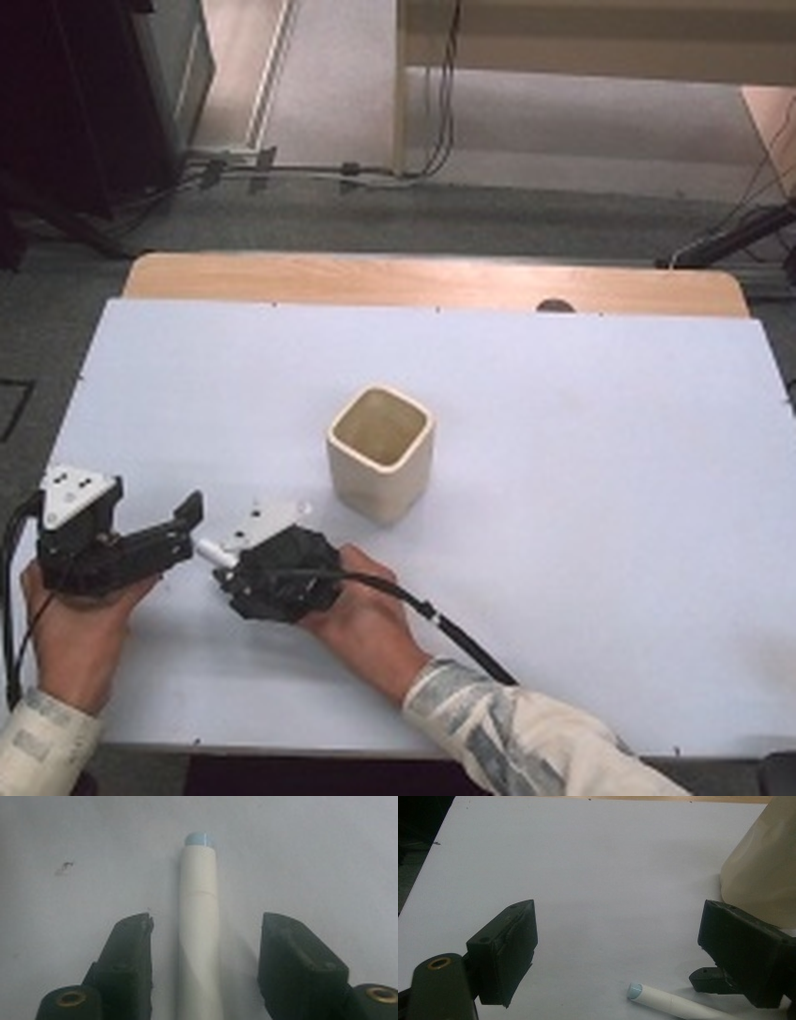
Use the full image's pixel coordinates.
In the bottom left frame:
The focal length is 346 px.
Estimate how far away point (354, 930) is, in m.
0.119
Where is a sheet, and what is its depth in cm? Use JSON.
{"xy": [362, 850], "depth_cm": 13.7}
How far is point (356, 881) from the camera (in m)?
0.130
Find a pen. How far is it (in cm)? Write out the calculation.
Pixel: (199, 962)
Opposite edges: (178, 984), (219, 984)
Apparent size = 219 - 178 = 41 px
Real size ≈ 1.2 cm
Depth = focal length × real size / apparent size = 346 × 1.2 / 41 = 10.1 cm
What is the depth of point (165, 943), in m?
0.115
